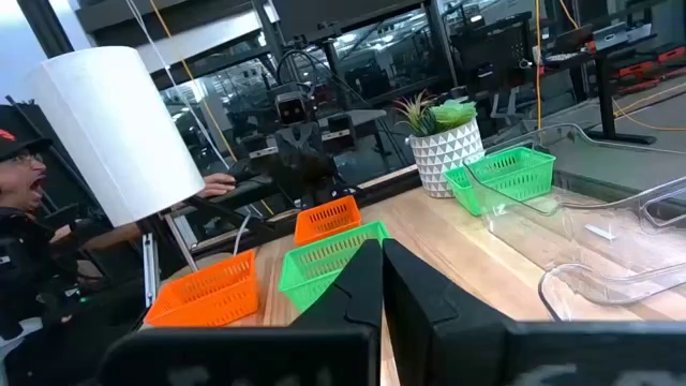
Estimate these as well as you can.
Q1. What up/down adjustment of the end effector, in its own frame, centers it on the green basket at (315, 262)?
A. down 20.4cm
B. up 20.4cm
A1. A

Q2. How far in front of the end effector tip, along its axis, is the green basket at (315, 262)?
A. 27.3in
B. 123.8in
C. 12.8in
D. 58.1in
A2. C

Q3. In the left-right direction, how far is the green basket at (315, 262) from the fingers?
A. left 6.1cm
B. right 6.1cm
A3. A

